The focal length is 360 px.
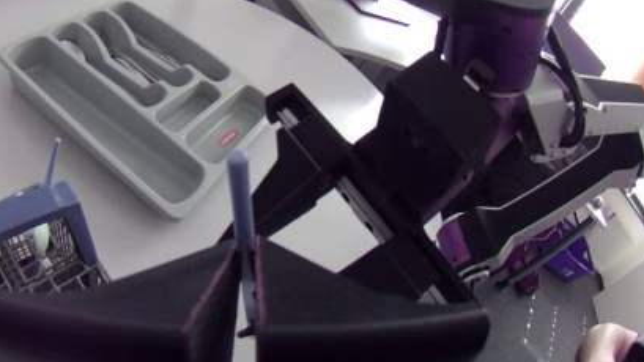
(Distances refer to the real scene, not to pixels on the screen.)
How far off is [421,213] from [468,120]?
2.06 inches

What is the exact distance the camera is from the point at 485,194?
3.561 feet

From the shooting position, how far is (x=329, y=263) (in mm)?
471

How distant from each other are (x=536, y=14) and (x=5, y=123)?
0.544m

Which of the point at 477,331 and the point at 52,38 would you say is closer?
the point at 477,331

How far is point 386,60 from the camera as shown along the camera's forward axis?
3.398 feet

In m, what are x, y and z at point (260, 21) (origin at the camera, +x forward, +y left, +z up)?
(0.801, 0.141, 0.390)

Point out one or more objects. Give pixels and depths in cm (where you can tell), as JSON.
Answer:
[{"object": "stick", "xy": [238, 195]}, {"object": "grey drawer organizer", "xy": [123, 103], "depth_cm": 39.7}]

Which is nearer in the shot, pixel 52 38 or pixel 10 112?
pixel 10 112

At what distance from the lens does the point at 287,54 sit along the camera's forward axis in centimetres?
75.7

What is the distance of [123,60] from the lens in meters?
0.485

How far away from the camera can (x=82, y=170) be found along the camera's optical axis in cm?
36.1

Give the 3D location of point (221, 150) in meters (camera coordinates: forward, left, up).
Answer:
(0.490, 0.142, 0.043)

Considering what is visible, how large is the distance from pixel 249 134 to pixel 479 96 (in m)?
0.403

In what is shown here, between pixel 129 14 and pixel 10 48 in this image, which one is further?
pixel 129 14

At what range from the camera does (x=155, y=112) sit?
1.354ft

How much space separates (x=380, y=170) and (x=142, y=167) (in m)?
0.347

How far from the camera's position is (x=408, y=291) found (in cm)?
14.8
